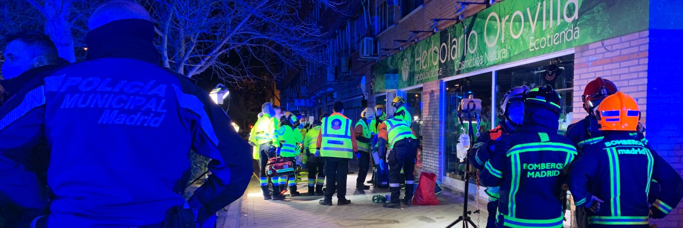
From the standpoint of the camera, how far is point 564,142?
3615 millimetres

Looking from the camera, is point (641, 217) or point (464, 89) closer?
point (641, 217)

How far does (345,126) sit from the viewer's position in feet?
26.8

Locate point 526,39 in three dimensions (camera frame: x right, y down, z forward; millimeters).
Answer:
(2953, -1191, 6988)

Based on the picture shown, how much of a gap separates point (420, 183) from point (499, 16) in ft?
10.8

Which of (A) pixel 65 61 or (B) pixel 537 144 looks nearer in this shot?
(A) pixel 65 61

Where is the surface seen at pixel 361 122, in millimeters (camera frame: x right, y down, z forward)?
(480, 210, 10359)

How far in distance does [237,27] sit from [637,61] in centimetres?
921

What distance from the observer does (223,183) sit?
2117 mm

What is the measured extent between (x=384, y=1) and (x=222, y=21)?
5699 millimetres

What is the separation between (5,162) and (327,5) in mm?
10250

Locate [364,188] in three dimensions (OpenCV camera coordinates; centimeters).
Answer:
(54, 172, 1013)

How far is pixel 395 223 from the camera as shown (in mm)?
6766

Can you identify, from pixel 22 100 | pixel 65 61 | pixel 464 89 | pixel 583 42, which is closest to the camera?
pixel 22 100

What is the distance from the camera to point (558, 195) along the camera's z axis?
3.67 metres

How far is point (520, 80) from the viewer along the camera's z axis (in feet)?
25.6

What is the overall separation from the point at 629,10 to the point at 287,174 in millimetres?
6469

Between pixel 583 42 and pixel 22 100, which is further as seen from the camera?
pixel 583 42

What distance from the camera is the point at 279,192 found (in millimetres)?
8984

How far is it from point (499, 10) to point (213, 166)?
6817mm

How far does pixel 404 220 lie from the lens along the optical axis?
698cm

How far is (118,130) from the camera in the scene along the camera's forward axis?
1.79 metres

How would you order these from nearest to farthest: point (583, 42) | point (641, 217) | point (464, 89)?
point (641, 217) < point (583, 42) < point (464, 89)
